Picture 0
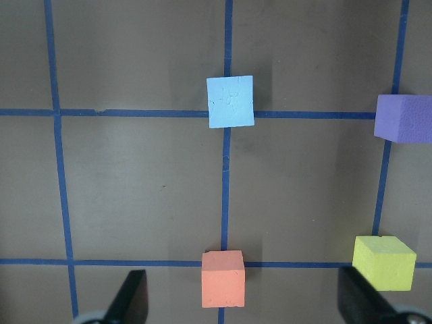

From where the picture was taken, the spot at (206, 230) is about 48.6 centimetres away.
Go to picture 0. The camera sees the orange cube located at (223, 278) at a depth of 43.8 centimetres.
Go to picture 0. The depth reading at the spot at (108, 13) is 41.9 centimetres.
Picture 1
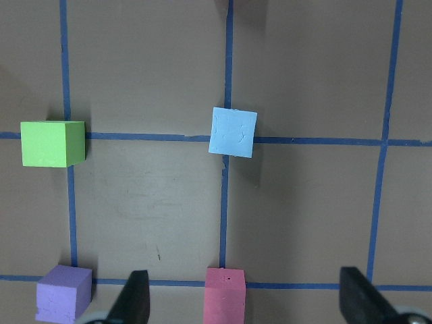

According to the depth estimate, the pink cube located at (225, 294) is 44.8 centimetres from the camera.
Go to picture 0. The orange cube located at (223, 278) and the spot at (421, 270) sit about 32.6 centimetres from each other.
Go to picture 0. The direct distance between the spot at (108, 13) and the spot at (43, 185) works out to 26.5 centimetres.
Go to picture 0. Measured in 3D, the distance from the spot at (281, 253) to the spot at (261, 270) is 4.4 centimetres.
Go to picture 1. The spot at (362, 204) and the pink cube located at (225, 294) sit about 25.2 centimetres from each other.
